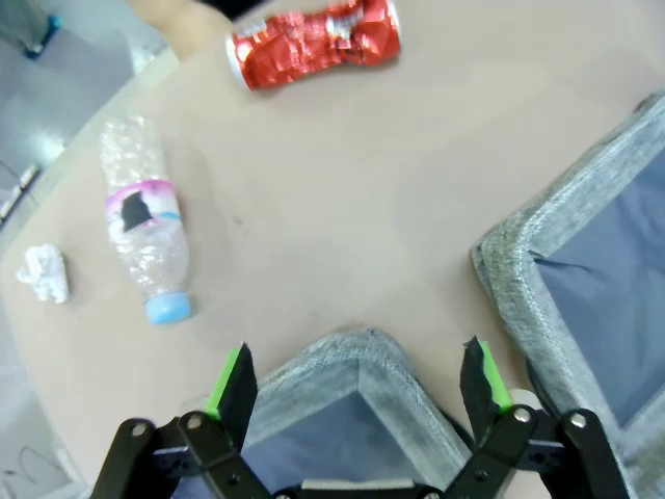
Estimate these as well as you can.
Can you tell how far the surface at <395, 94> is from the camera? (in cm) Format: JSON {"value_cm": 26.6}
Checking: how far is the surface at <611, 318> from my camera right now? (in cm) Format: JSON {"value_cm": 21.8}
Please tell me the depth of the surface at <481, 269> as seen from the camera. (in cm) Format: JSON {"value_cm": 23.4}
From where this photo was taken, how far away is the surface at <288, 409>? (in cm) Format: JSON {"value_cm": 24.7}
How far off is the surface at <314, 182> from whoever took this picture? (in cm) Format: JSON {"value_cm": 27.0}
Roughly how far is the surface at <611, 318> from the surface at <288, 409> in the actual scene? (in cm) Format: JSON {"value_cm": 24.1}
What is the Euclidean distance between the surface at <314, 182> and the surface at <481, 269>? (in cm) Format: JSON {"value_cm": 13.2}
